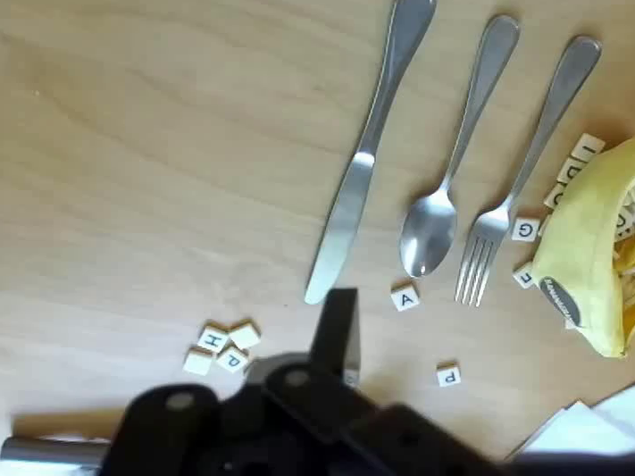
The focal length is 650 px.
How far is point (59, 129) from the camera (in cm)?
42.4
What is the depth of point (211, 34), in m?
0.409
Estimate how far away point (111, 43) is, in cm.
40.3
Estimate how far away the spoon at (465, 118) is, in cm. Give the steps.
Physical size ~ 19.4 cm
Endpoints: (413, 276), (500, 15)
Apparent size = sqrt((500 - 413)**2 + (276 - 15)**2) = 275 px
Depth = focal length * physical size / apparent size = 650 * 19.4 / 275 = 45.9 cm
